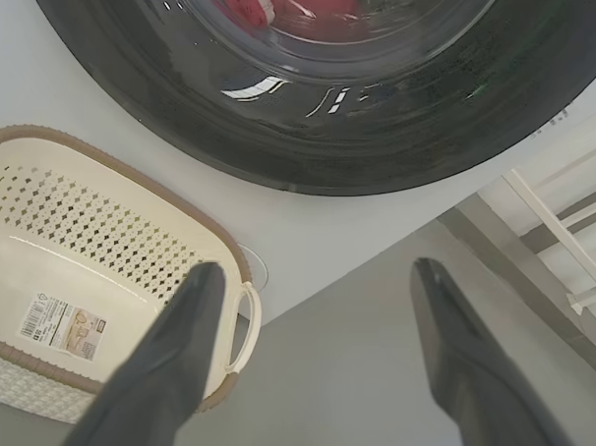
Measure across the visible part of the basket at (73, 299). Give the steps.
True size ≈ 23.9 cm
Edges: (23, 410), (134, 170)
Apparent size = sqrt((134 - 23)^2 + (410 - 170)^2) = 264 px
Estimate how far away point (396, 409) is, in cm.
79.4
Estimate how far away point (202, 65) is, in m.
0.396
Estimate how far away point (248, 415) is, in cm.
58.7
